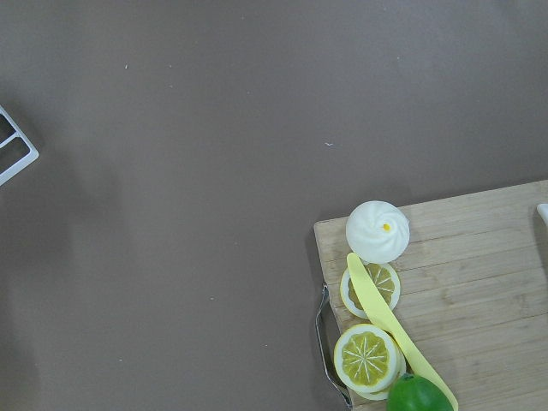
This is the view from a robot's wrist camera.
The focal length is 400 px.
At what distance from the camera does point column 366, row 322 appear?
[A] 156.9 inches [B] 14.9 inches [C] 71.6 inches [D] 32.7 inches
[B] 14.9 inches

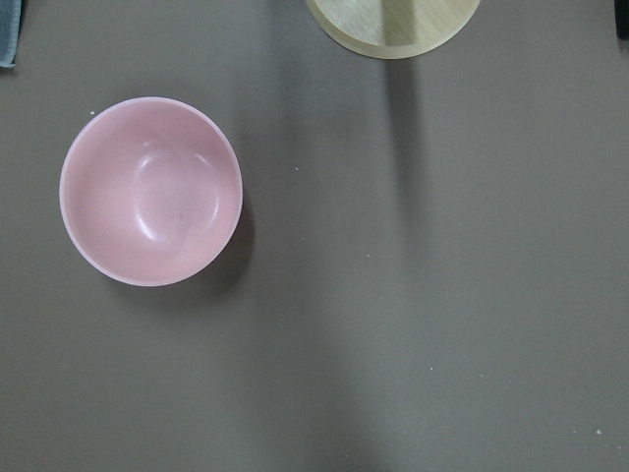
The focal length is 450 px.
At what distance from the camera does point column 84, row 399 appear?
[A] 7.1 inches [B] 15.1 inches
[B] 15.1 inches

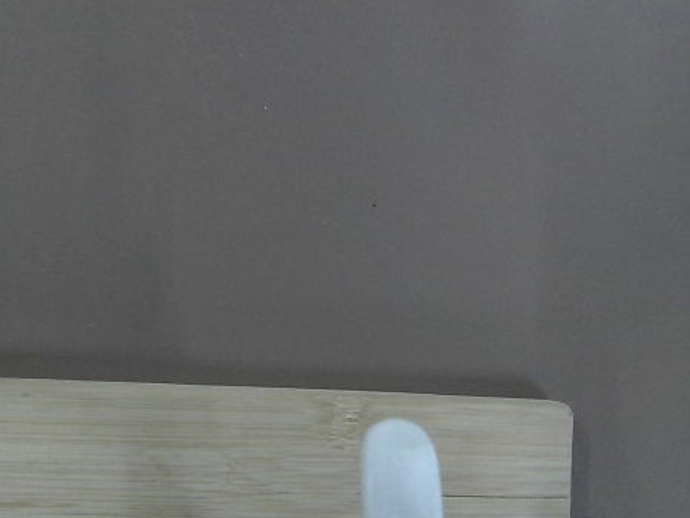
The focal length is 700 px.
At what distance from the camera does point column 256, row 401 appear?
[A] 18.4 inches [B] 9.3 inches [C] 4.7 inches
[B] 9.3 inches

